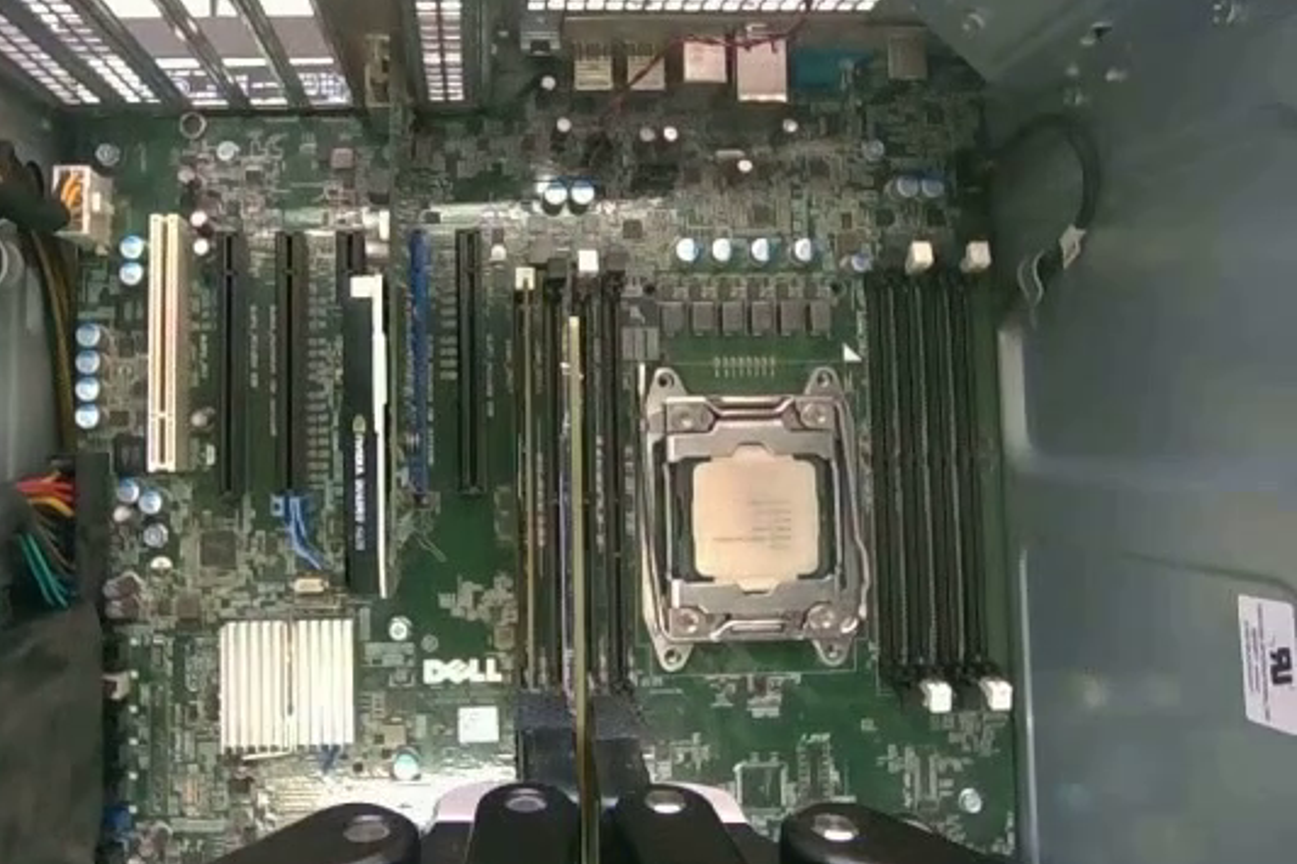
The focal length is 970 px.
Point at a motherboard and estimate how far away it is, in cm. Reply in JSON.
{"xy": [368, 332], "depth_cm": 26.6}
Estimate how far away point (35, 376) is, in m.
0.32
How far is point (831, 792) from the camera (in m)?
0.33
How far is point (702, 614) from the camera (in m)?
0.33
